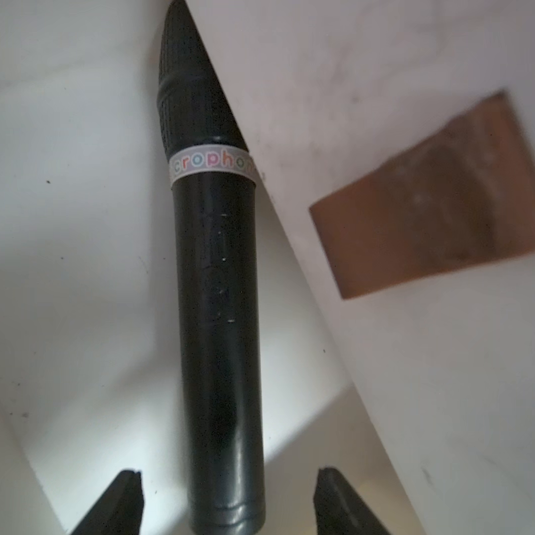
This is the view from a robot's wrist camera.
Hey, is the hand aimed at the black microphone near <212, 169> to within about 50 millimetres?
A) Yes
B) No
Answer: B) No
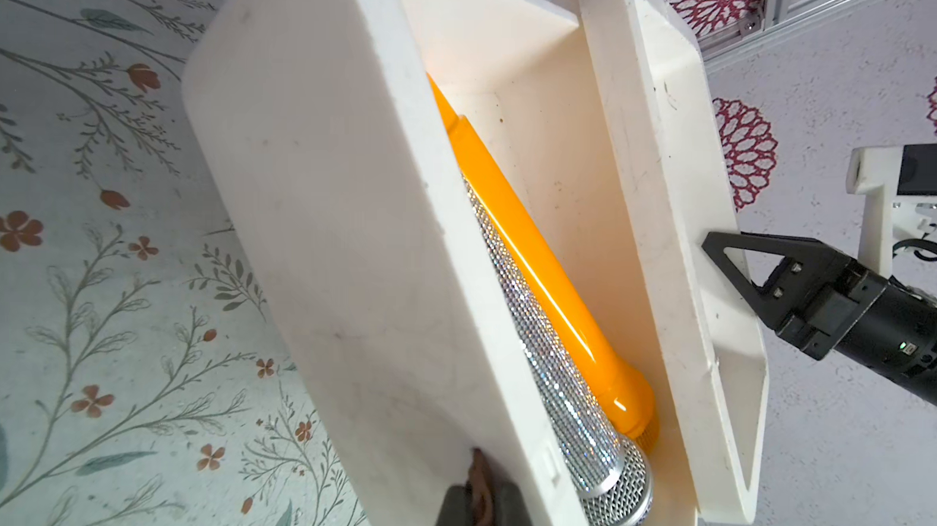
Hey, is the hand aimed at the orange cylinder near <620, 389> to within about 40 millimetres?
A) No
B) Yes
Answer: A) No
